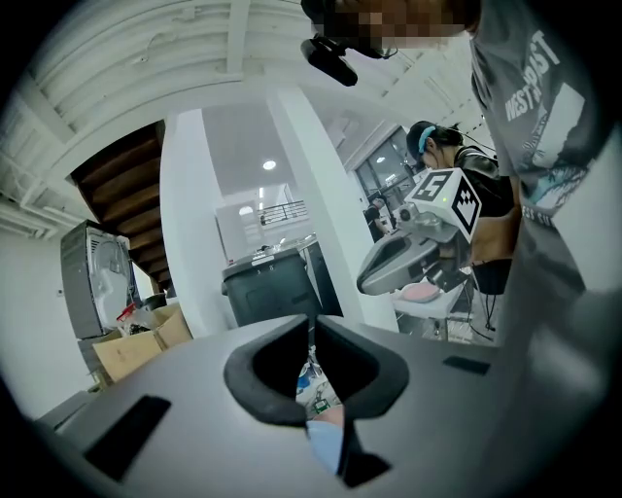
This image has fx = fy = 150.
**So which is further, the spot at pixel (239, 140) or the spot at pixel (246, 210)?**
spot at pixel (239, 140)

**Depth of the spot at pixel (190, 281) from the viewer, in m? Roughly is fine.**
0.6

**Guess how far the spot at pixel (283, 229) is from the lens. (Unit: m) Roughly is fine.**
4.8

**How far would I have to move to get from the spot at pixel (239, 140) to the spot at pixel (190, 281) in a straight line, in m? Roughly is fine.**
3.2

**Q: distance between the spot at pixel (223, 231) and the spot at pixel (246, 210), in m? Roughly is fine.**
0.4

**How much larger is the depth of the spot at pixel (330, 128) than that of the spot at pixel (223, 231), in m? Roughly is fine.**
1.5

